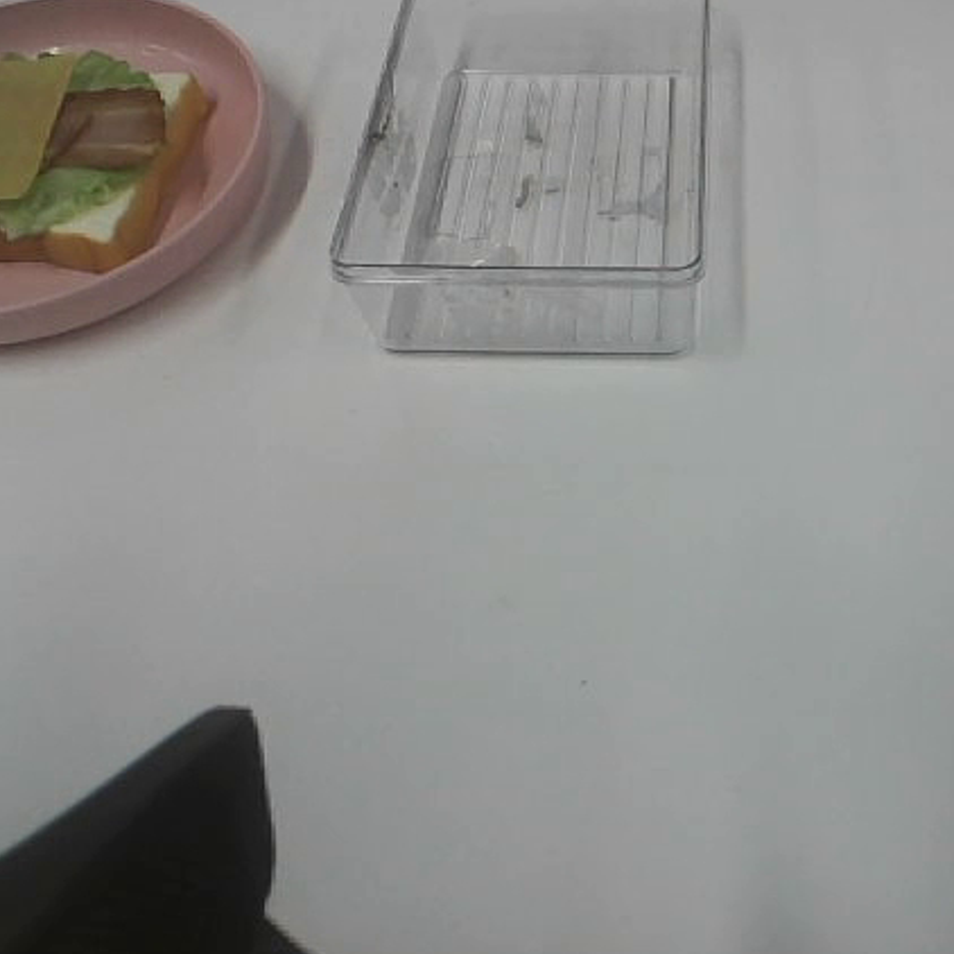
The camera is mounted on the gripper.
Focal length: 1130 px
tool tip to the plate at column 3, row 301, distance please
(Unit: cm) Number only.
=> 42.3
